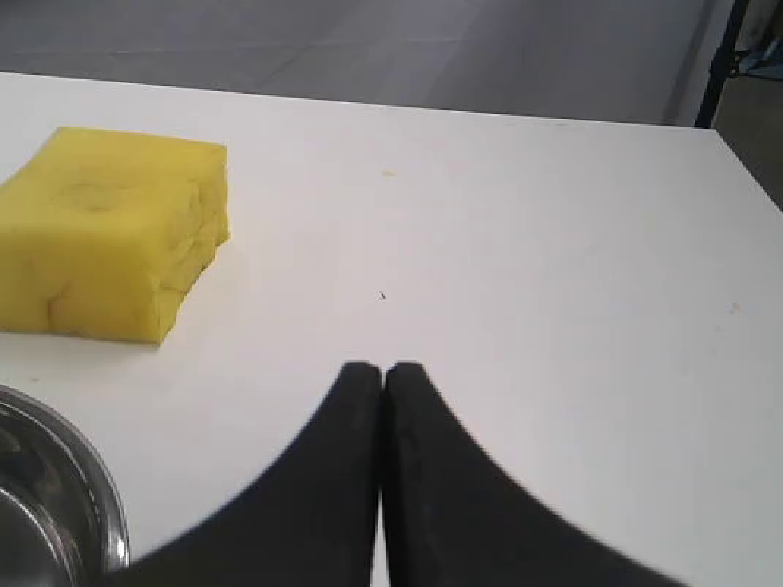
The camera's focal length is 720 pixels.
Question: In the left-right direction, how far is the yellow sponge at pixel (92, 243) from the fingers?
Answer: 13.9 cm to the left to line up with the yellow sponge at pixel (92, 243).

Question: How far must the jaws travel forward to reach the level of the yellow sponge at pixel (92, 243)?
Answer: 24.2 cm.

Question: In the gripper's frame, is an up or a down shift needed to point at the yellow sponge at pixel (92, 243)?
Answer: In the gripper's frame, the vertical direction toward the yellow sponge at pixel (92, 243) is down.

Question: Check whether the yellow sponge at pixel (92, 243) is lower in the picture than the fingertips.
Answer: No.

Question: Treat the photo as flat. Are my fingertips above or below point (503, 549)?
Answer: In the photo, the fingertips are above point (503, 549).

